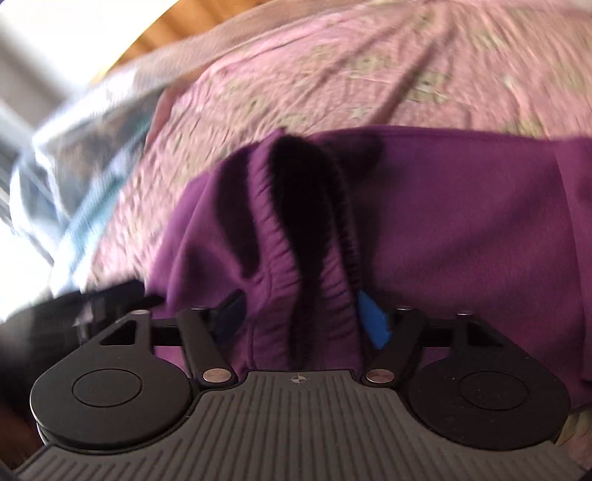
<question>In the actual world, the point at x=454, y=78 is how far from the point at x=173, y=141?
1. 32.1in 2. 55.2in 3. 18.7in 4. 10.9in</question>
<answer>3.</answer>
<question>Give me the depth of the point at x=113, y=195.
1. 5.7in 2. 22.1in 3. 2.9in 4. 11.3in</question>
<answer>2.</answer>
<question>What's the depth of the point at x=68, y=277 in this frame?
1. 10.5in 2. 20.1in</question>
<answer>2.</answer>
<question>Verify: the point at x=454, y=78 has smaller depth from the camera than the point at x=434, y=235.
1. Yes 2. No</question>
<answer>2.</answer>
